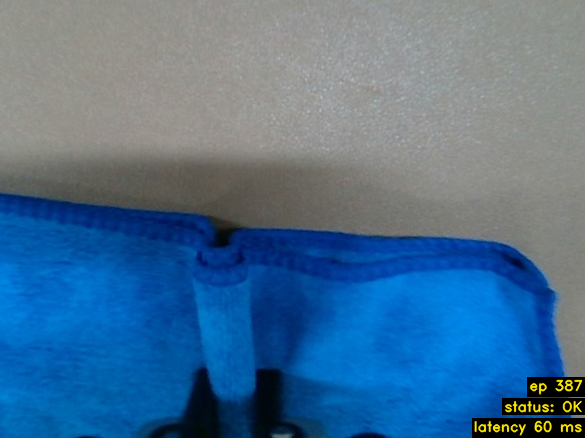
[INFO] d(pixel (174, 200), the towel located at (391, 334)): 78mm
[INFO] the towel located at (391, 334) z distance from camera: 150mm
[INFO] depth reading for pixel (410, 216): 142mm
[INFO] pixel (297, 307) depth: 148mm
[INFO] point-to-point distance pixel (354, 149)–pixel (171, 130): 52mm
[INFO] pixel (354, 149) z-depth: 138mm
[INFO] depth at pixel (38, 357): 148mm
